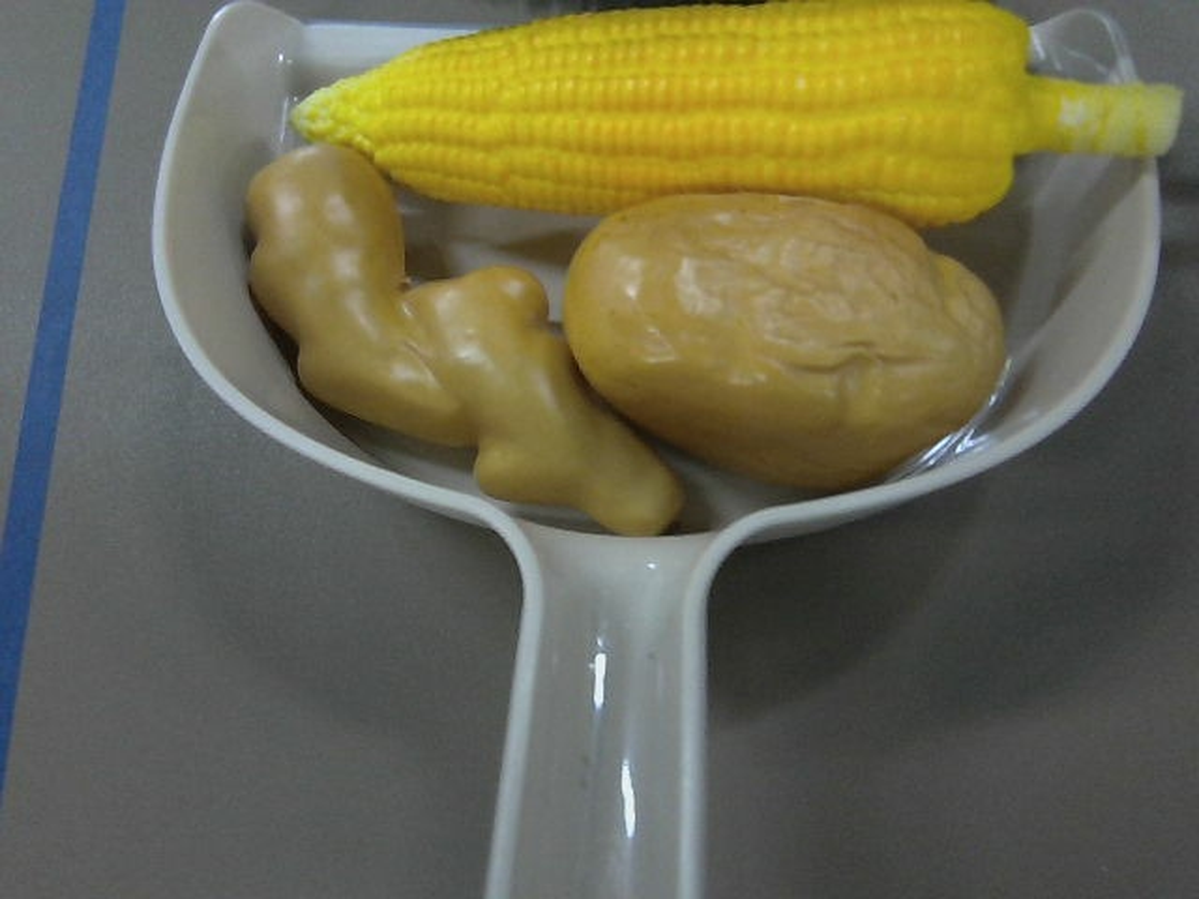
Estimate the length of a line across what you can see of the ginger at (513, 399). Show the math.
Real span ≈ 12.7 cm
Edge pixels: (248, 212), (675, 514)
Apparent span = √((675 − 248)² + (514 − 212)²) = 523 px
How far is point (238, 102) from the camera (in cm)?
23.3
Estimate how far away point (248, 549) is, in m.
0.219
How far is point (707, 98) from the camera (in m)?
0.185
